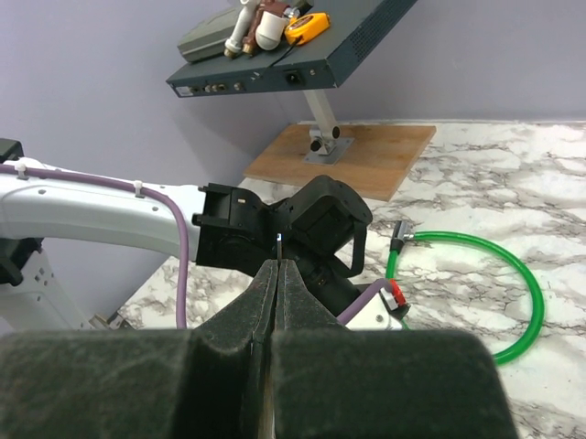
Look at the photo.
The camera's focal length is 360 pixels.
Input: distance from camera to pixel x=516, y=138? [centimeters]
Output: 65.0 centimeters
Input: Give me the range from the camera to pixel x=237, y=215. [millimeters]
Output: 346 millimeters
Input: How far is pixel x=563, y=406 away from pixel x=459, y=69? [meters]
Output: 0.579 meters
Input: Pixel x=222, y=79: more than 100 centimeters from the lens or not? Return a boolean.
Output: false
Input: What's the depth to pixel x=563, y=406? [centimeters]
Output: 36.0 centimeters
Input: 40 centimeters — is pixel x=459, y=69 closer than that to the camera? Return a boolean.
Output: false
